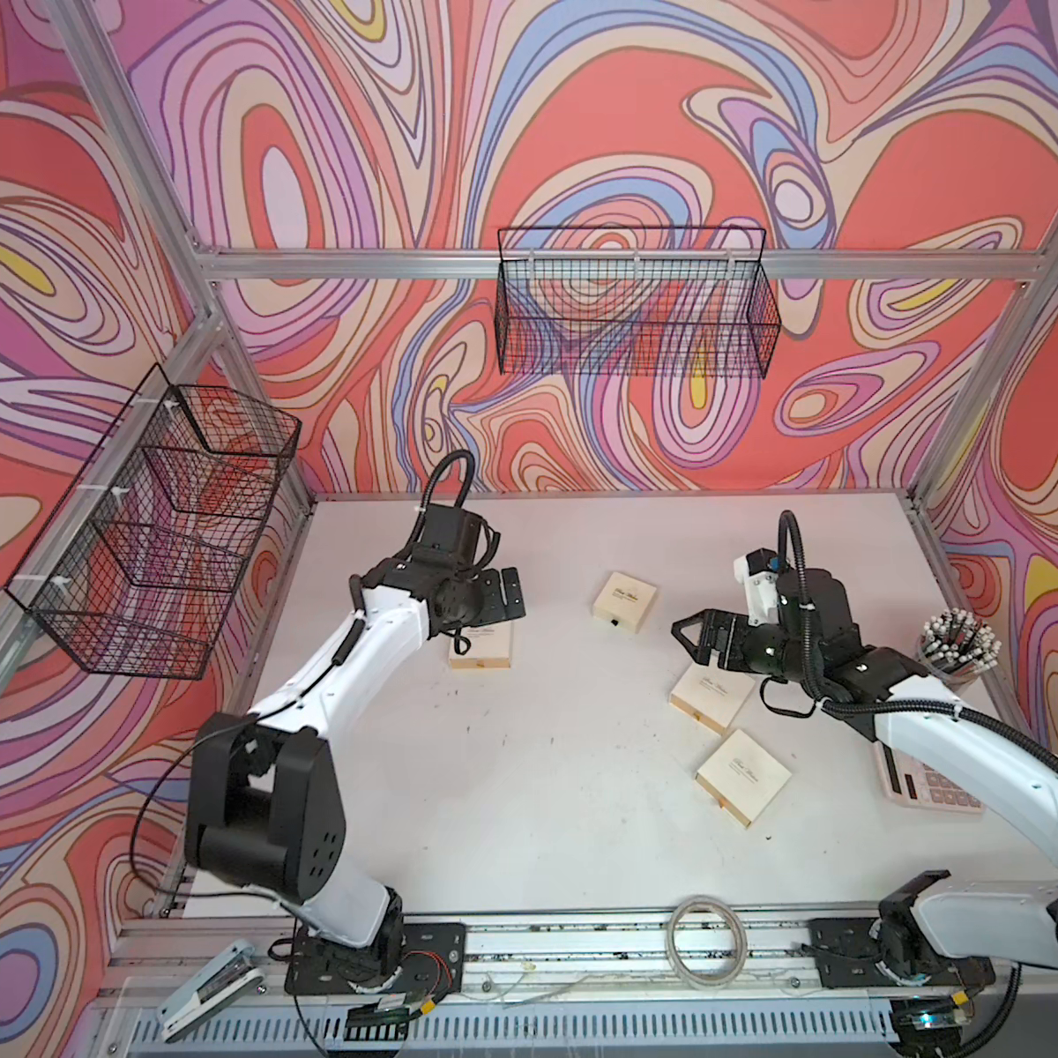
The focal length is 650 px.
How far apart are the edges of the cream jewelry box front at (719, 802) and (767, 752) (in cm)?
9.5
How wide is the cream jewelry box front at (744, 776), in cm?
9.2
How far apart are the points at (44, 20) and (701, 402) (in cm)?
93.0
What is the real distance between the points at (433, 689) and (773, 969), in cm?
56.8
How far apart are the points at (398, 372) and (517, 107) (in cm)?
43.2
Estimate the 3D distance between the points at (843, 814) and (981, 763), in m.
0.396
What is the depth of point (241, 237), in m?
0.887
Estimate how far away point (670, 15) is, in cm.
73.7
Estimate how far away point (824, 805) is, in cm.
86.3
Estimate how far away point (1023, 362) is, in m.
0.988
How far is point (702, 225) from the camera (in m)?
0.899
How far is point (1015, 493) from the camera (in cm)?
100.5
